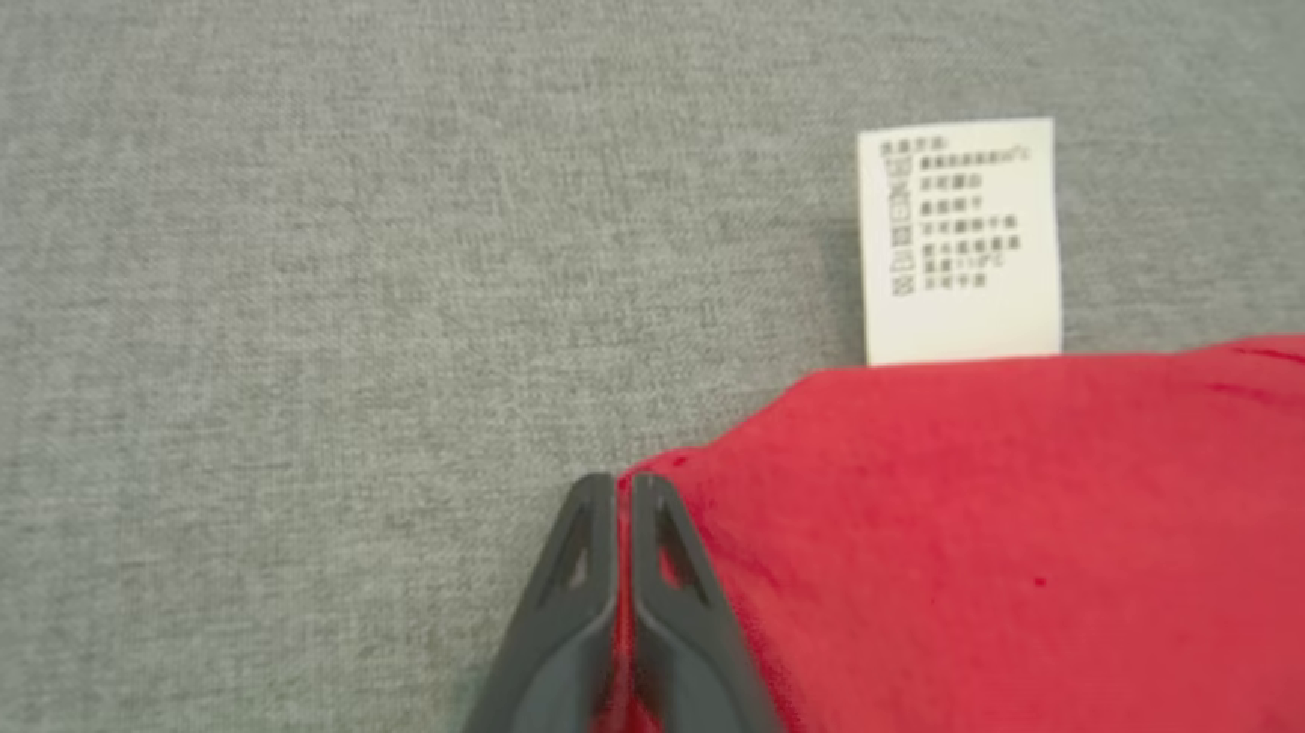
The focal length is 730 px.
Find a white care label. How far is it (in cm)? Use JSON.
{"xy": [957, 240], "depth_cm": 10.2}
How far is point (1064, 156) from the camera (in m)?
0.13
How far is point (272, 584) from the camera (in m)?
0.09
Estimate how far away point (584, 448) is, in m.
0.10
